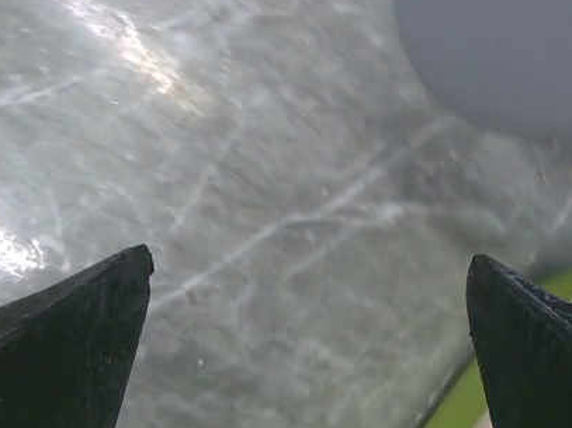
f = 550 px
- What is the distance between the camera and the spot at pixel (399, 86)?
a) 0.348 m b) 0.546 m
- a)
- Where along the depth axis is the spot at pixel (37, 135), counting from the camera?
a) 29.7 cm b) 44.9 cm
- a)
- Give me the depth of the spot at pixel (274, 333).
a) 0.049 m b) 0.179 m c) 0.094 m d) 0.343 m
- d)
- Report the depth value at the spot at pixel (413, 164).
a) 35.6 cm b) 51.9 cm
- a)
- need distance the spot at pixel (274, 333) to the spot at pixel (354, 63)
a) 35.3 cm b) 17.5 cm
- b)
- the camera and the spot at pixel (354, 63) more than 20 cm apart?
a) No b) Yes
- b)
